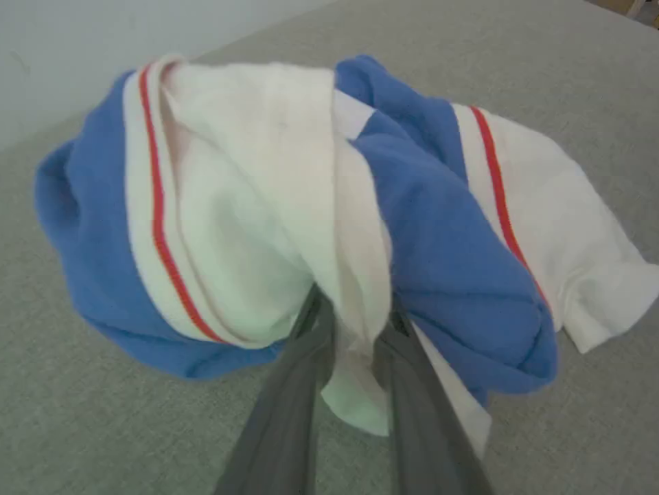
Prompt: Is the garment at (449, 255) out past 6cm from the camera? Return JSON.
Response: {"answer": true}

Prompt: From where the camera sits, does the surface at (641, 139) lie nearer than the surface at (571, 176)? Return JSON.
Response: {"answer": false}

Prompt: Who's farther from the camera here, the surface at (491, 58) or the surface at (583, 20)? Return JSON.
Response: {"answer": "surface at (583, 20)"}

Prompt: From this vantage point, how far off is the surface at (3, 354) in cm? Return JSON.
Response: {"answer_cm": 15}

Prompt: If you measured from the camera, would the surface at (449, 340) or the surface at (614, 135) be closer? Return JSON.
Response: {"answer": "surface at (449, 340)"}

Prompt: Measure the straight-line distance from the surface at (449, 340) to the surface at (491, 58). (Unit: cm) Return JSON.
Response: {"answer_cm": 30}

